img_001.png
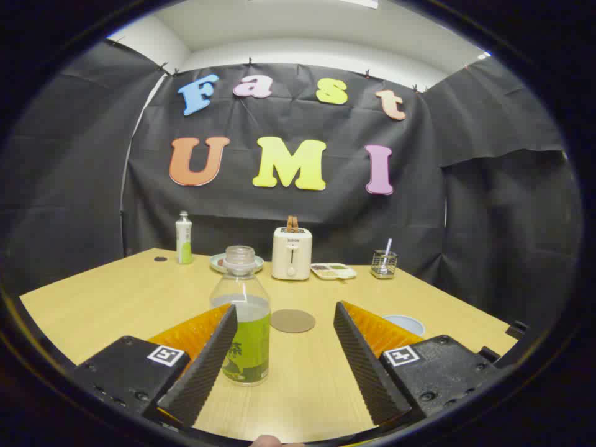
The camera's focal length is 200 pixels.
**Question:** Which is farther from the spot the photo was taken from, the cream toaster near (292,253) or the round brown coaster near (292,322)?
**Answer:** the cream toaster

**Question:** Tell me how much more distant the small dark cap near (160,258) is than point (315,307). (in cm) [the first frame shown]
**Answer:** 21.9 cm

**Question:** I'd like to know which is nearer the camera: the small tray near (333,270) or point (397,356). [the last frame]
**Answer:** point (397,356)

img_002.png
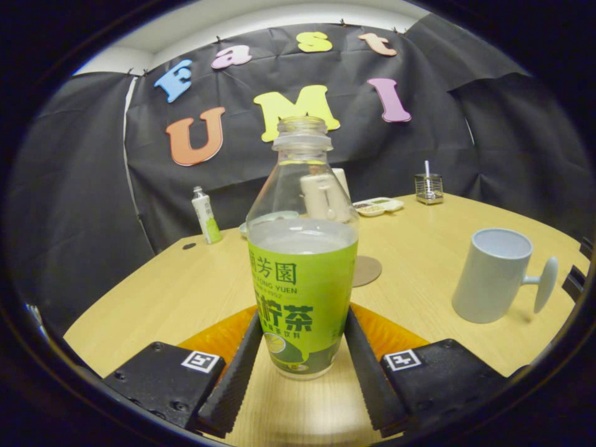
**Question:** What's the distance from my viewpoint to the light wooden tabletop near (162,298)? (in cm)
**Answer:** 30.0 cm

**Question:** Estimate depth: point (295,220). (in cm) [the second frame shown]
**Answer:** 9.6 cm

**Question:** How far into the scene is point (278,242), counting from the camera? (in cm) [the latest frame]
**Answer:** 9.4 cm

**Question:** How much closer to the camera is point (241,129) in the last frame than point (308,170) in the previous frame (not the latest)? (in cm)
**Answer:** 16.4 cm

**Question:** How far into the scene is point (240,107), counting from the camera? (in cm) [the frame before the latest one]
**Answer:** 84.8 cm

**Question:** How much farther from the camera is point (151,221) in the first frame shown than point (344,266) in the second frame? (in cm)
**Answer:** 68.3 cm

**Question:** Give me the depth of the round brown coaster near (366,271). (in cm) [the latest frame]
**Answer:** 29.1 cm

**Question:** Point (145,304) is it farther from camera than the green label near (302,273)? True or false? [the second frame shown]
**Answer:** true

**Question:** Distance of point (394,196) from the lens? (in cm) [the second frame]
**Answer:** 80.3 cm

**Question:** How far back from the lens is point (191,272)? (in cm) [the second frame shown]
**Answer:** 41.4 cm

